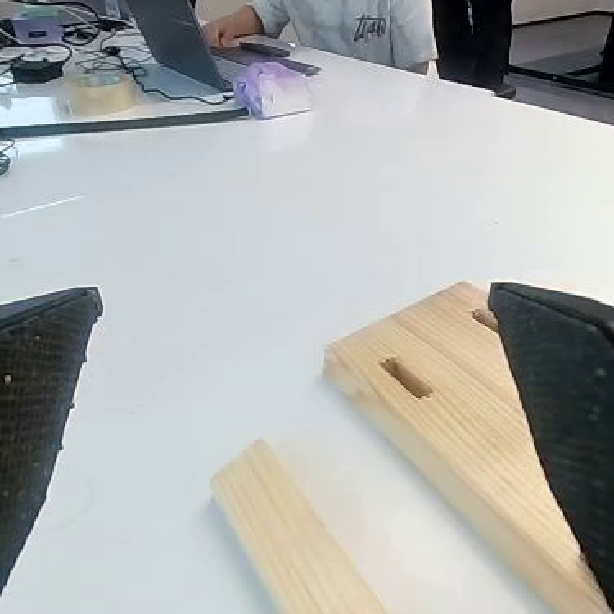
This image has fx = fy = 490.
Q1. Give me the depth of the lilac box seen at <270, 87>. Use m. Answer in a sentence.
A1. The lilac box seen at <270, 87> has a depth from the camera of 0.770 meters.

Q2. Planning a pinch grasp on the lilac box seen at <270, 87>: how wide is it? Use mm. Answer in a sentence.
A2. The true width of the lilac box seen at <270, 87> is 84 millimeters.

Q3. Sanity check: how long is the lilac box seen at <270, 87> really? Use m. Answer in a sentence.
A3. The overall length of the lilac box seen at <270, 87> works out to 0.119 meters.

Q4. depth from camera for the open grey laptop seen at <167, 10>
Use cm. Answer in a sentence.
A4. The depth of the open grey laptop seen at <167, 10> is 89.4 centimeters.

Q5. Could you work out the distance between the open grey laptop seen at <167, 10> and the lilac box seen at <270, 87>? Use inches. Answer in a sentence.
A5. As the crow flies, the open grey laptop seen at <167, 10> to the lilac box seen at <270, 87> is 11.4 inches.

